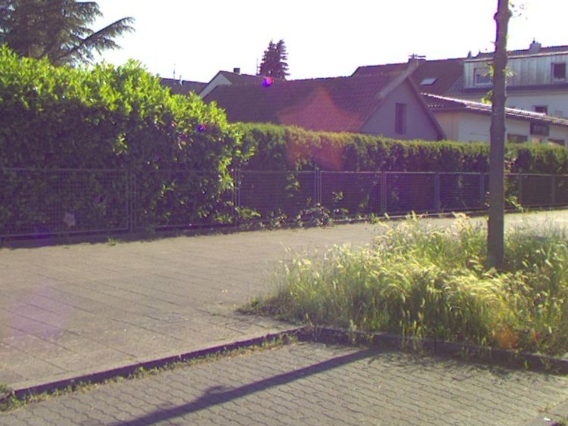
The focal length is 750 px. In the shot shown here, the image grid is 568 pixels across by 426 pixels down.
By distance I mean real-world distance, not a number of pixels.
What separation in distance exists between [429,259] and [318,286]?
1.41 metres

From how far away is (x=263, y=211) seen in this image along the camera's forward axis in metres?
14.4

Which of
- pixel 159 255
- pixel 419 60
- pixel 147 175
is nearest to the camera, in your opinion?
pixel 159 255

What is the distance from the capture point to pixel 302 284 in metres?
7.11

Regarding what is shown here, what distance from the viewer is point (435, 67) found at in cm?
6406

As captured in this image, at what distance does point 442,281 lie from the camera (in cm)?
720

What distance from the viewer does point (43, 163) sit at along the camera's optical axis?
10.3 m

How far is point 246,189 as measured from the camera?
45.8 feet

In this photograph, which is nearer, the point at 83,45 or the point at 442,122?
the point at 442,122

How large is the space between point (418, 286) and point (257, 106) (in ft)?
75.3

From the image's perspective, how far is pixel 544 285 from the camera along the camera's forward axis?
7564 millimetres

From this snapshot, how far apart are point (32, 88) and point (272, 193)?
19.0 feet

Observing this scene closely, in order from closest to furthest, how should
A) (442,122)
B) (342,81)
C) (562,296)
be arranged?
(562,296) → (342,81) → (442,122)

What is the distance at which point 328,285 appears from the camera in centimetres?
717

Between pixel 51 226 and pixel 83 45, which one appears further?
pixel 83 45

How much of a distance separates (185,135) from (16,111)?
3365 millimetres

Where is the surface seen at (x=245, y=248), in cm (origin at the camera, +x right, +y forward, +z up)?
(-57, 1092, -49)

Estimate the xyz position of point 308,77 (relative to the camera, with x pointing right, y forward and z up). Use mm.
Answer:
(930, 30103, 5112)

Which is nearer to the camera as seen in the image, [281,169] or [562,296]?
[562,296]

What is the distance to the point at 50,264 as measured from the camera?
8383mm

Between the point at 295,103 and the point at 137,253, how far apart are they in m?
19.5

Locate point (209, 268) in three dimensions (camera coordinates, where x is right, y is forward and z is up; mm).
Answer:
(-880, 8900, -639)

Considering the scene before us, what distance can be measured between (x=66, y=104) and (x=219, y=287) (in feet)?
13.5
